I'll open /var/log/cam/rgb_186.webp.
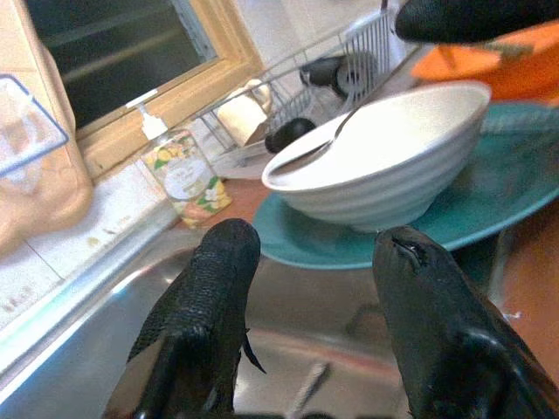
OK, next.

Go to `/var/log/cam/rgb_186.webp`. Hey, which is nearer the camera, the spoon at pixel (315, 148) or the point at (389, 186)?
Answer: The point at (389, 186)
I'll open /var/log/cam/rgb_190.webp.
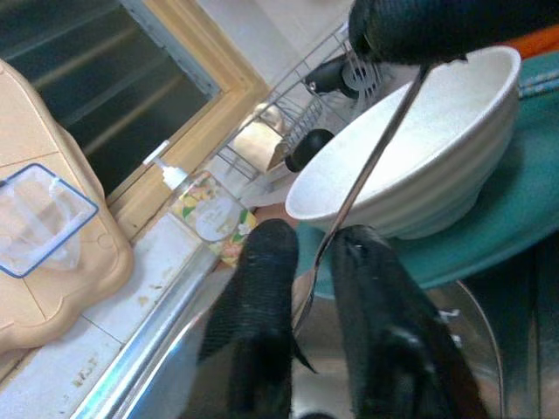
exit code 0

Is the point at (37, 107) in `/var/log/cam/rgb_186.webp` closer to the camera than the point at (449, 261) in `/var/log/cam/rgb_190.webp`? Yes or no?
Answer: No
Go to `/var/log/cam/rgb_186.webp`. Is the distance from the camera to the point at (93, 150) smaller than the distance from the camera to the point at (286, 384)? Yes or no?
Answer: No
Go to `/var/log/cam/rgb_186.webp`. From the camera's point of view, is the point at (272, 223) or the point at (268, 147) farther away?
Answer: The point at (268, 147)
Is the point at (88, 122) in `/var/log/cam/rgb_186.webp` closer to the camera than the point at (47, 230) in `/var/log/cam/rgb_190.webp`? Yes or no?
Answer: No
